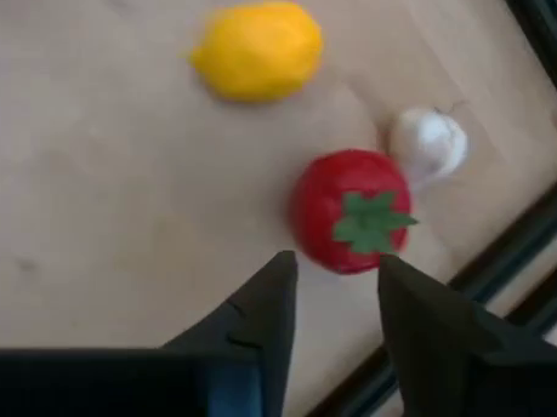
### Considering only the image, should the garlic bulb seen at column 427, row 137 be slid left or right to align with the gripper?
left

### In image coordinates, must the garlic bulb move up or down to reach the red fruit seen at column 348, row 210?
down

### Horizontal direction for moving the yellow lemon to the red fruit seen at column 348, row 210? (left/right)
right

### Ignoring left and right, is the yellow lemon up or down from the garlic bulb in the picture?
up

